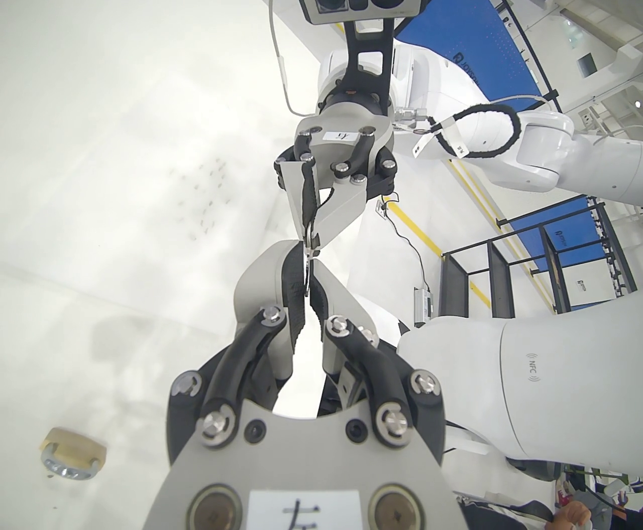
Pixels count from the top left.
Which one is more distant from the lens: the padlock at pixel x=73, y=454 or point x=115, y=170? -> Probably point x=115, y=170.
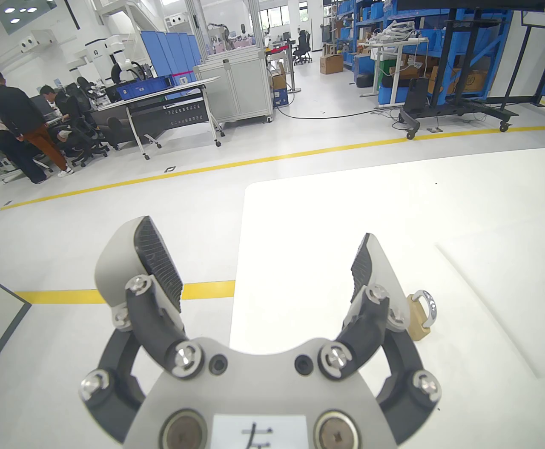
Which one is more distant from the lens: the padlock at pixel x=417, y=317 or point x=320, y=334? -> Probably point x=320, y=334.
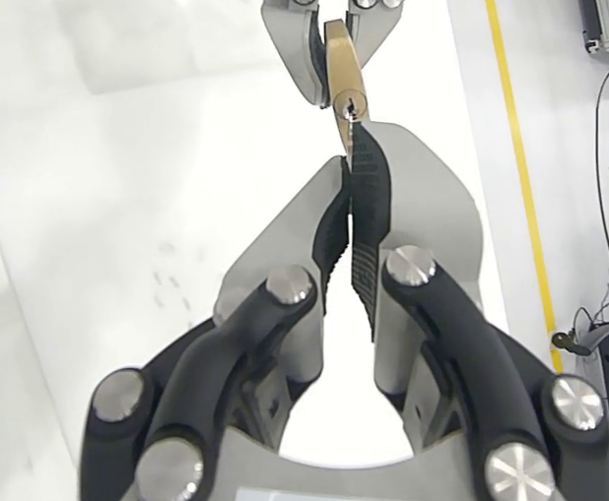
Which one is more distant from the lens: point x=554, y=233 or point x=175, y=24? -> Probably point x=554, y=233.
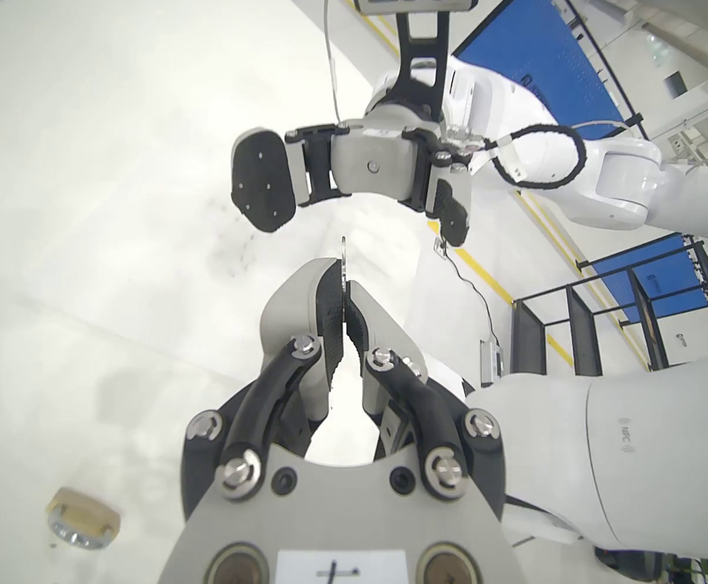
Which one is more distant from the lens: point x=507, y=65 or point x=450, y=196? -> Probably point x=507, y=65.
